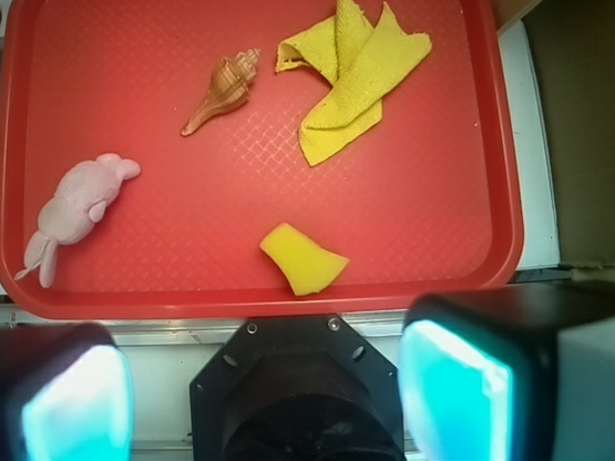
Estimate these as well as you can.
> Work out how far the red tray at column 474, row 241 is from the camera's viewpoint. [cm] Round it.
Approximately 31 centimeters.
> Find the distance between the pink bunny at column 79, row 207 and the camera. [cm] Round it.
Approximately 26 centimeters.
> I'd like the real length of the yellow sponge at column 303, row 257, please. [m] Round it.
Approximately 0.06 meters.
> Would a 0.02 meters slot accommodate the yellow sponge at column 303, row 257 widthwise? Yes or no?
No.
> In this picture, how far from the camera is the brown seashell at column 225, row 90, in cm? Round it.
Approximately 29 centimeters.
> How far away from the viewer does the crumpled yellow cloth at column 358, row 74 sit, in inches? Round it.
Approximately 12 inches.
